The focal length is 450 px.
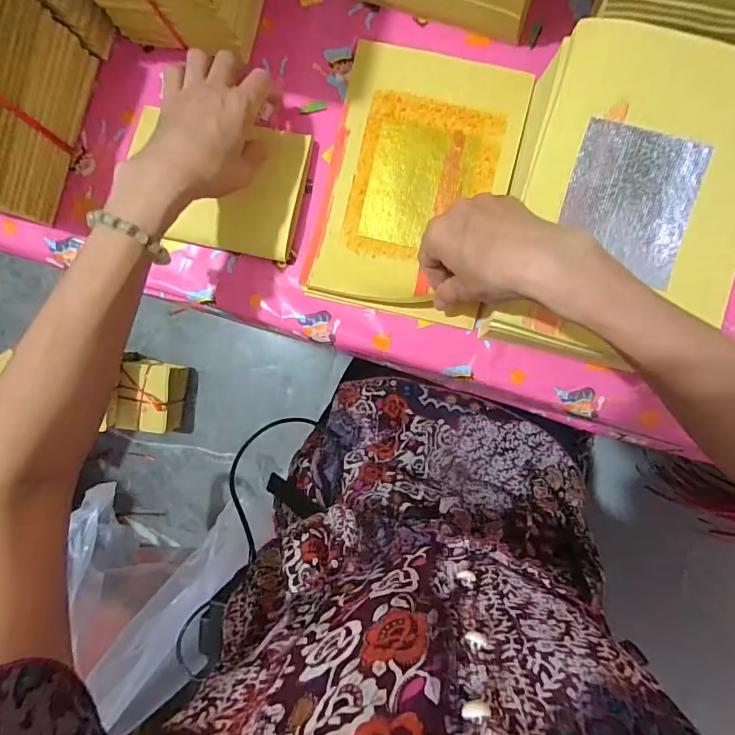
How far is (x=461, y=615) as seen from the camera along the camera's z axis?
0.272 meters

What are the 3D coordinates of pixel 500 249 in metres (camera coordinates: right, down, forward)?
(0.080, -0.072, 0.276)

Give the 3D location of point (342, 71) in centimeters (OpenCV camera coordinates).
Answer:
(-2.3, -27.6, 42.1)

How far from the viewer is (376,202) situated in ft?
1.354

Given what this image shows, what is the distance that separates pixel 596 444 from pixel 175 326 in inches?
42.00

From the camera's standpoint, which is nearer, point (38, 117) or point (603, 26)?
point (603, 26)

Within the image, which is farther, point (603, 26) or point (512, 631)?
point (603, 26)

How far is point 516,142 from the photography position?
406 millimetres

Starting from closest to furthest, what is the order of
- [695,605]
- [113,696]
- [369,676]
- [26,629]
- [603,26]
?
[369,676] < [26,629] < [603,26] < [113,696] < [695,605]

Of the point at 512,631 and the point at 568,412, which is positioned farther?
the point at 568,412

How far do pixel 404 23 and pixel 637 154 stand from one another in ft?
0.801

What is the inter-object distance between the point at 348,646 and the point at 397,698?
0.036m

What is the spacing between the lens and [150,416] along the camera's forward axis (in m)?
1.090

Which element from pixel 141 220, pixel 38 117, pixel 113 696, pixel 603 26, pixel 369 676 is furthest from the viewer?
pixel 113 696

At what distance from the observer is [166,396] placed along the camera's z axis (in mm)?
1095

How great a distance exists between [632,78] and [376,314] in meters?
0.261

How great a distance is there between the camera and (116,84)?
42.7 cm

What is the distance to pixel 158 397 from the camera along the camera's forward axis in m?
1.086

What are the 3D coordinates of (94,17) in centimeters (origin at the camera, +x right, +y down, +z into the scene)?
(-23.9, -30.6, 39.5)

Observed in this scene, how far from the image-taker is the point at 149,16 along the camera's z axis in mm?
382

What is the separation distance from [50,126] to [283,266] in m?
0.230

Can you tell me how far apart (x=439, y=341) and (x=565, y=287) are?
17.1 cm

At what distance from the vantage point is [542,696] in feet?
0.739
